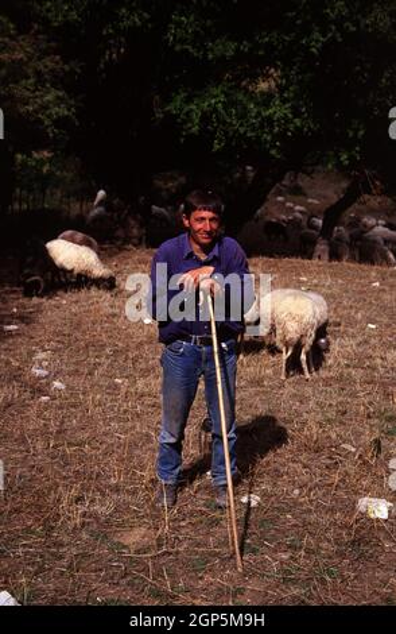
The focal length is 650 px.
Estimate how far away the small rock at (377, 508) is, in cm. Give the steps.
Opposite edges: (356, 505), (391, 510)
True size ≈ 25.5 cm
Apparent size = √((391 - 356)² + (510 - 505)²) = 35 px
Depth = focal length × true size / apparent size = 650 × 25.5 / 35 = 473.6 cm
